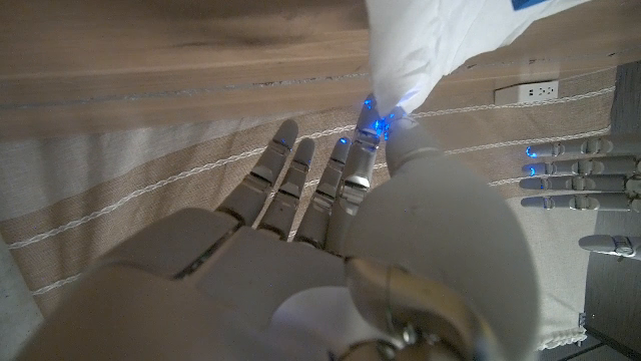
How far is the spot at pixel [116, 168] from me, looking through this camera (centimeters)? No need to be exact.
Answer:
52 centimeters
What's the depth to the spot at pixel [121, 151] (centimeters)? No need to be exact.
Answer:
51 centimeters
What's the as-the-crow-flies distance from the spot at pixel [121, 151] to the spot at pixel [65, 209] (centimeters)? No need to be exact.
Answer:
18 centimeters
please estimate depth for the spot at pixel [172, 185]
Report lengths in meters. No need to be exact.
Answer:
0.54 meters
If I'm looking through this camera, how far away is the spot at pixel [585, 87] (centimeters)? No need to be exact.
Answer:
61 centimeters
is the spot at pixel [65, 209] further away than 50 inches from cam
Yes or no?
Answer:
no
